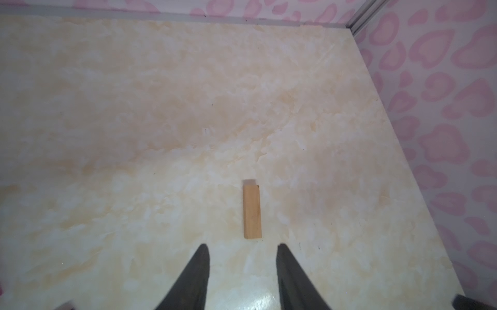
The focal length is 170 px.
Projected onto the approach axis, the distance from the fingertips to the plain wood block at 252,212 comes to 141 mm.
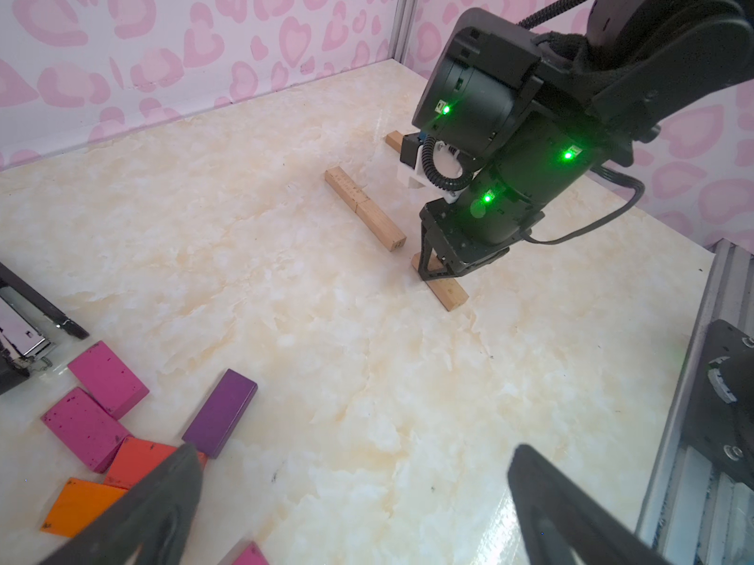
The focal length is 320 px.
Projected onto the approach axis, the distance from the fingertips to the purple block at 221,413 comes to 123 mm.
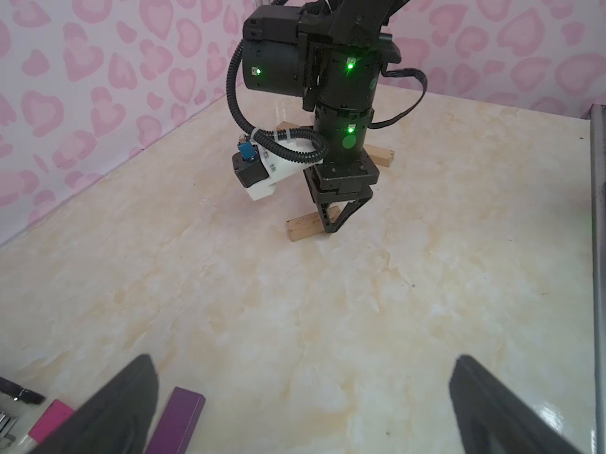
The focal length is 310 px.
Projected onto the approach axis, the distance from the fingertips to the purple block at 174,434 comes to 89 mm.
